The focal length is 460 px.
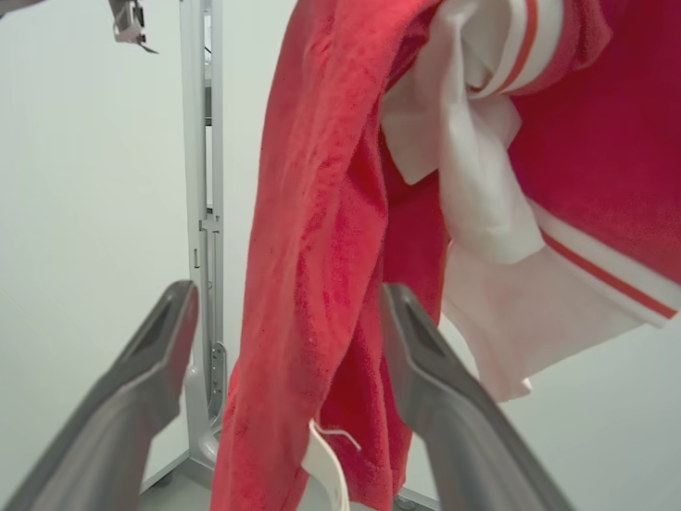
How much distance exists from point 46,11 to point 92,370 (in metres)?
0.467

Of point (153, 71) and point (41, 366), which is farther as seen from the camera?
point (153, 71)

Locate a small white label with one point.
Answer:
[332, 491]

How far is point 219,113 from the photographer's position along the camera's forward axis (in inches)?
29.77

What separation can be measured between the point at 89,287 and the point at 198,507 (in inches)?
18.48

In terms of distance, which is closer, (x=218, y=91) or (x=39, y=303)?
(x=39, y=303)

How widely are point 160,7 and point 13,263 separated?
1.332 feet

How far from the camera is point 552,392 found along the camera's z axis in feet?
2.184

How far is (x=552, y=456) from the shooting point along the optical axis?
676mm

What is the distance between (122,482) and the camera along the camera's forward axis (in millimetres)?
62

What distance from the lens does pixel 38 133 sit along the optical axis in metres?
0.483

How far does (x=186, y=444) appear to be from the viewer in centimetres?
81.2

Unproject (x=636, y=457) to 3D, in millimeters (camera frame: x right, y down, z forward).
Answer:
(382, 262, 637)

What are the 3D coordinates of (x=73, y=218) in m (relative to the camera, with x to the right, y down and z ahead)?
(-0.345, -0.048, 0.545)

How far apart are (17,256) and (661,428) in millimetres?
822

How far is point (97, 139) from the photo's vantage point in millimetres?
558

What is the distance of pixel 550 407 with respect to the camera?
0.670 meters

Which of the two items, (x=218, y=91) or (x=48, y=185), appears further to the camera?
(x=218, y=91)
